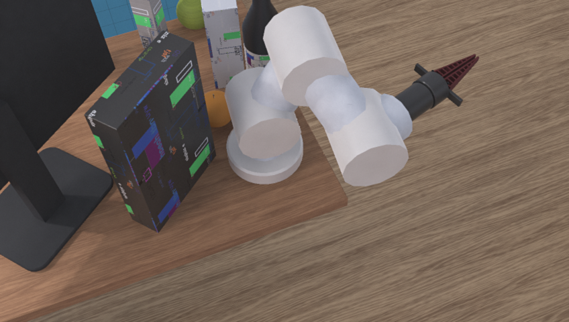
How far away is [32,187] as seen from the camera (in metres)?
1.016

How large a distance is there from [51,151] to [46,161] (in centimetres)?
2.4

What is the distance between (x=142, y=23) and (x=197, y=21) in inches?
4.66

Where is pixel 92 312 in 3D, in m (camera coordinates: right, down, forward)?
(-0.588, 0.463, 1.886)

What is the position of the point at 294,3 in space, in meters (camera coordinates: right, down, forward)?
(0.045, -0.678, 2.658)

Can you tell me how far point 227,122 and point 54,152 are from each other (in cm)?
33.3

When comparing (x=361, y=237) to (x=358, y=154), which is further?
(x=361, y=237)

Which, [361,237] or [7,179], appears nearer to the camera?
[7,179]

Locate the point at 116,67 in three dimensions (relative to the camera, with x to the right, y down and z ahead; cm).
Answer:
(-35.7, -19.9, 130.9)

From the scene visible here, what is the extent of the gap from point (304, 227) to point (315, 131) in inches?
15.66

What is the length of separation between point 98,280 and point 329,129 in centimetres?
46.0

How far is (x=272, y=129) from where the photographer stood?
1.019 m

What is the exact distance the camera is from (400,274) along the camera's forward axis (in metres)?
1.932

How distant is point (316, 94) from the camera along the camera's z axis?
3.130 feet

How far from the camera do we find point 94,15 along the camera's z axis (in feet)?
3.370

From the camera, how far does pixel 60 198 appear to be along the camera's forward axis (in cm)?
109.8

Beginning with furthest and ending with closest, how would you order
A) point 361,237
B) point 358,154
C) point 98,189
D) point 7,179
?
point 361,237 → point 98,189 → point 7,179 → point 358,154

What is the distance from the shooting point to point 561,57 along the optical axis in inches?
96.14

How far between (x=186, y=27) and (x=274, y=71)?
17.87 inches

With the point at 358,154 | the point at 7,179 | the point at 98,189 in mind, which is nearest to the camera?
the point at 358,154

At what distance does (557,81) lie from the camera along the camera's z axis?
2.371m

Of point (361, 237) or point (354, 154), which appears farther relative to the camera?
point (361, 237)

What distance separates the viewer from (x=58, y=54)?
38.77 inches
